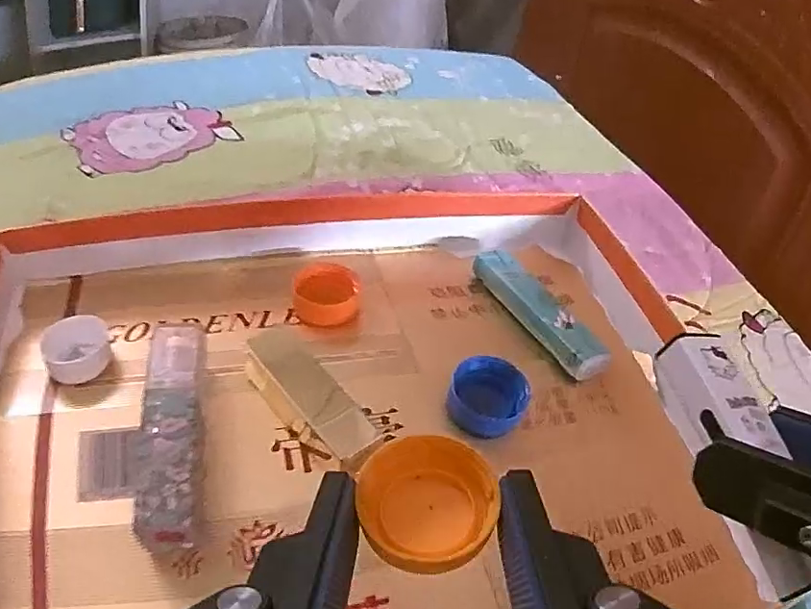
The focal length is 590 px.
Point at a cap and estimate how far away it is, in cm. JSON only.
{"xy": [428, 494], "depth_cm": 12.1}
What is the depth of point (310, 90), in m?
0.432
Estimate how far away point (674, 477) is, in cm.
21.9
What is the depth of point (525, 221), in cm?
30.2
